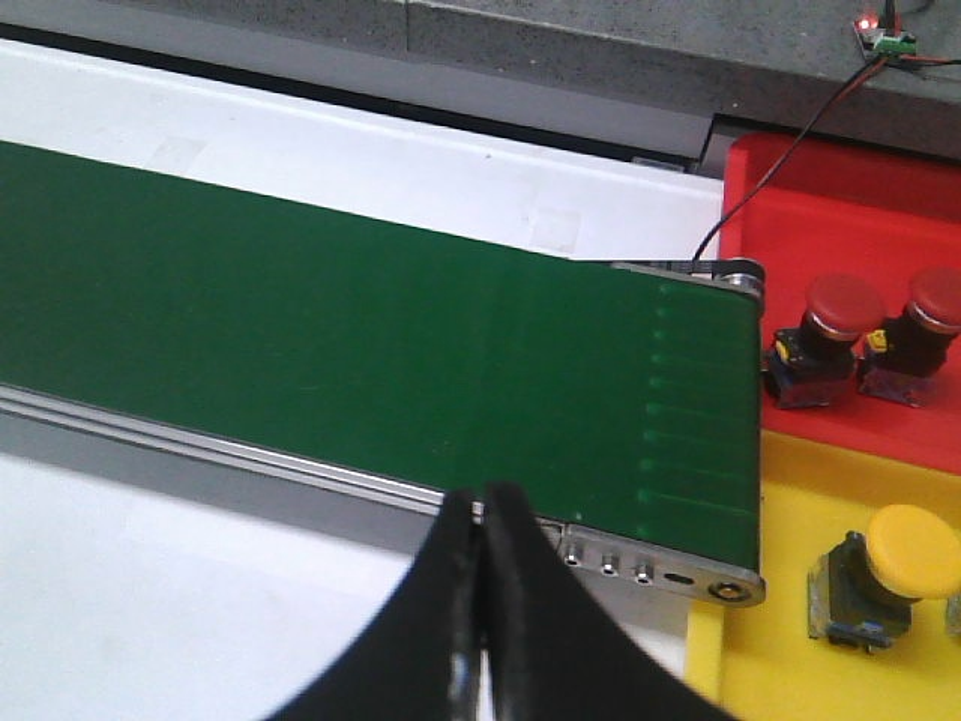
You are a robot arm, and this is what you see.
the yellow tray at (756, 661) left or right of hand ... right
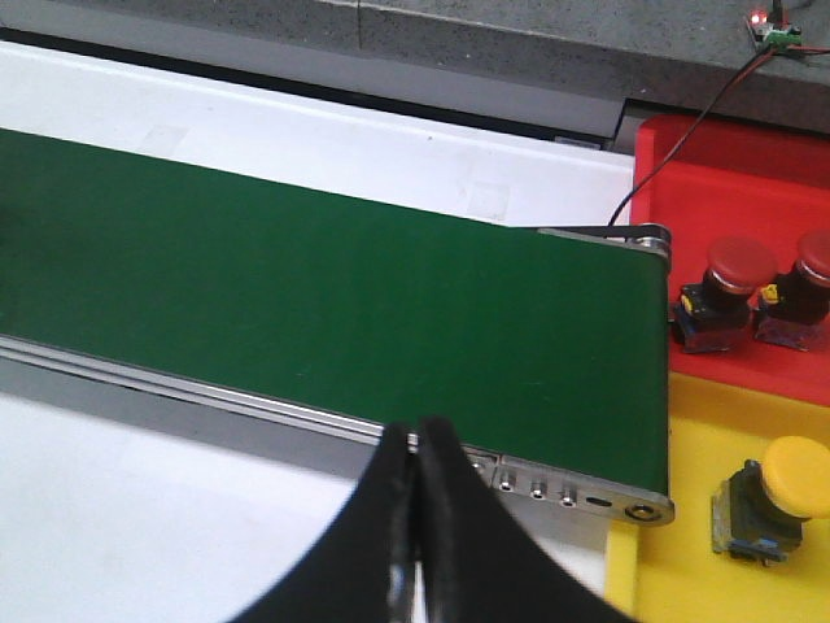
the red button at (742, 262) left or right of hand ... right
